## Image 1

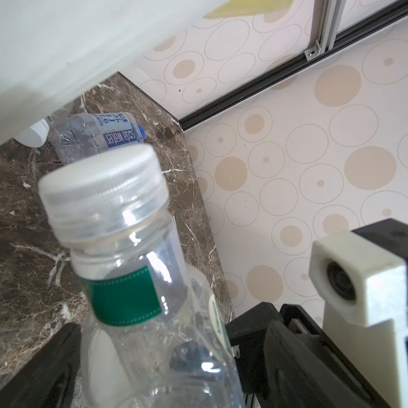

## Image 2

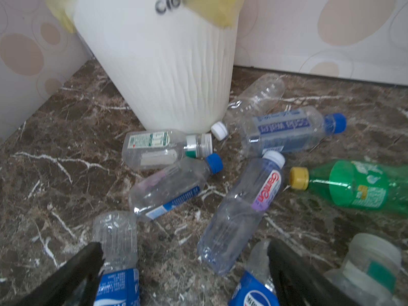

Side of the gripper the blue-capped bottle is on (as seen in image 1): left
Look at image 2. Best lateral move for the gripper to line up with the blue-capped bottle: right.
